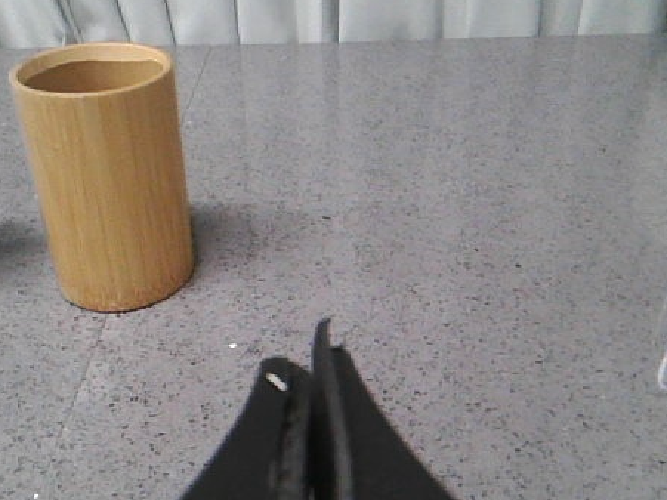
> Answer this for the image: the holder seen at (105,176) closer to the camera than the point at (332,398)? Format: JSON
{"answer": false}
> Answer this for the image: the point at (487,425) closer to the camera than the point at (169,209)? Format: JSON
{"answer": true}
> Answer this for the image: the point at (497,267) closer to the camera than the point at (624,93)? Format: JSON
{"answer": true}
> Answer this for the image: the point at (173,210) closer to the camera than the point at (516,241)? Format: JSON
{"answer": true}
